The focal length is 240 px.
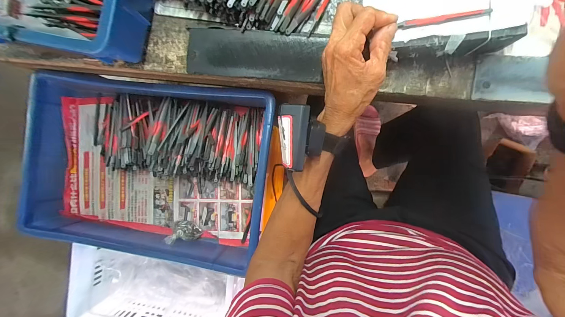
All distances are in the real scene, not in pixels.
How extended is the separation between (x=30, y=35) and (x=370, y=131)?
0.830 metres

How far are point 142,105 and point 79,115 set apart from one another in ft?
0.498

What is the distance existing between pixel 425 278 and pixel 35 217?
0.570 metres

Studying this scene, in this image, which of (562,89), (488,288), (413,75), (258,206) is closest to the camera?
(562,89)

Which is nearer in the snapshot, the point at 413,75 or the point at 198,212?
the point at 413,75

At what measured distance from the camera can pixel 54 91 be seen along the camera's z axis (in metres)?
0.420

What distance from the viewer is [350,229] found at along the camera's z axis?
35.5 cm

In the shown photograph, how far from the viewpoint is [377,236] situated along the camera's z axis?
0.328 metres

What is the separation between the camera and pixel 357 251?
1.016 ft

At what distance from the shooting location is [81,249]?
46.1 centimetres

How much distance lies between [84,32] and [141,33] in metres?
0.064

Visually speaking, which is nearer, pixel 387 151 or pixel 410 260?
pixel 410 260

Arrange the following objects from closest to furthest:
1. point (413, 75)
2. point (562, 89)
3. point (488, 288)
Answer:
point (562, 89), point (488, 288), point (413, 75)

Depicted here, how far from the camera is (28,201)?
376 mm

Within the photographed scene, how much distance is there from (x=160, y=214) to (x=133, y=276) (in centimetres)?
22.3

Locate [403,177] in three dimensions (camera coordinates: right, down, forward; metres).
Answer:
(0.244, 0.039, 0.479)

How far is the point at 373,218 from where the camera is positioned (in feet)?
1.275

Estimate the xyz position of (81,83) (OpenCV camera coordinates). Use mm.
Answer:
(-349, -130, 413)

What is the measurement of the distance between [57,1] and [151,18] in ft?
0.329

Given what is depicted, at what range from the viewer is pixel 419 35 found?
0.247 m

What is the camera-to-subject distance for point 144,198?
452 millimetres

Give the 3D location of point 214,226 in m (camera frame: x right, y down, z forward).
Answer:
(-0.125, 0.125, 0.438)

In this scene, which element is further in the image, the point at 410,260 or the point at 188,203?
the point at 188,203
